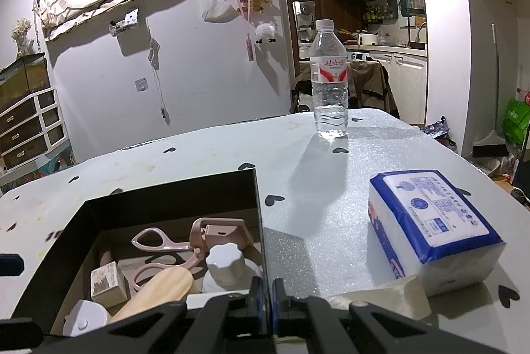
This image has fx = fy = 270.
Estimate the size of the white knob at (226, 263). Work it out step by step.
True size ≈ 3.3 cm
Opposite edges: (220, 245), (233, 284)
Apparent size = √((233 - 220)² + (284 - 245)²) = 41 px
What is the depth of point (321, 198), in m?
0.32
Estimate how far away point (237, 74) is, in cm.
105.0
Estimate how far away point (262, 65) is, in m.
1.04
